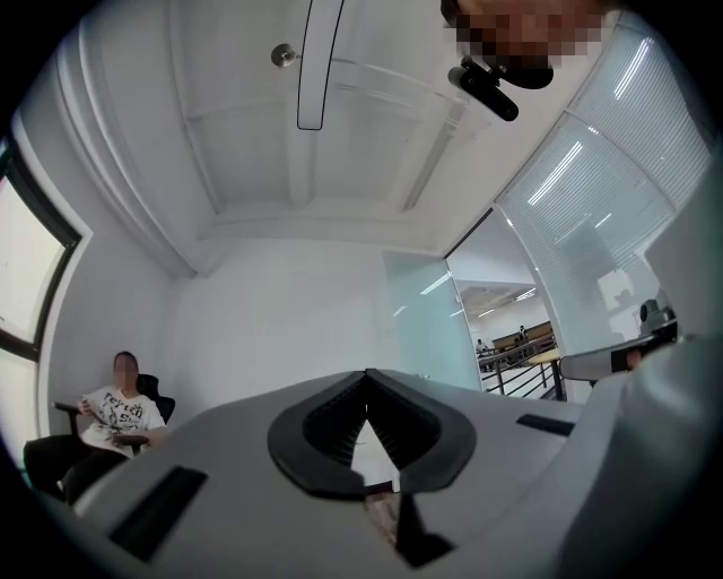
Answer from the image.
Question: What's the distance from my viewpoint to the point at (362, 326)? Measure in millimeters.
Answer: About 1575 millimeters

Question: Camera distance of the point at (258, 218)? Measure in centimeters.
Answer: About 202.6 centimeters

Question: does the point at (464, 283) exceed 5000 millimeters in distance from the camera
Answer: No

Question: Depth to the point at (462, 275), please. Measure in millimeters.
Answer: About 2419 millimeters

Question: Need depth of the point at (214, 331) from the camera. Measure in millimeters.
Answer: About 1231 millimeters

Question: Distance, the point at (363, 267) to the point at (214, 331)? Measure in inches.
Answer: About 63.7 inches

